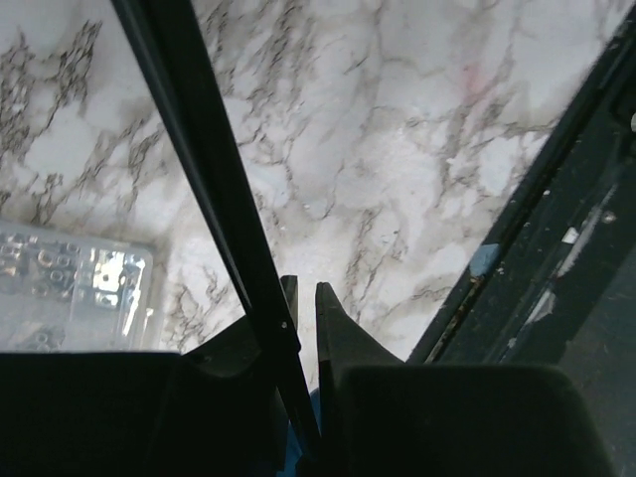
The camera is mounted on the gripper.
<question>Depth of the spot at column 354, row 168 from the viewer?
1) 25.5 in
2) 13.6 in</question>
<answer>2) 13.6 in</answer>
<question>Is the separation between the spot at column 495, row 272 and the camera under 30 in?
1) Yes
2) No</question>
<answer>1) Yes</answer>
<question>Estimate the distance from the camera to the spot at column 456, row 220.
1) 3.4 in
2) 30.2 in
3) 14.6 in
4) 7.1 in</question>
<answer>3) 14.6 in</answer>
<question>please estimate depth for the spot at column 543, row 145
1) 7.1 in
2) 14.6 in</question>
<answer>2) 14.6 in</answer>
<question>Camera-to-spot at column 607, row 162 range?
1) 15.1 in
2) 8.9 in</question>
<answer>1) 15.1 in</answer>
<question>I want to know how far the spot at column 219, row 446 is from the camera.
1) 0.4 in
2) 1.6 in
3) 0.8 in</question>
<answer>2) 1.6 in</answer>
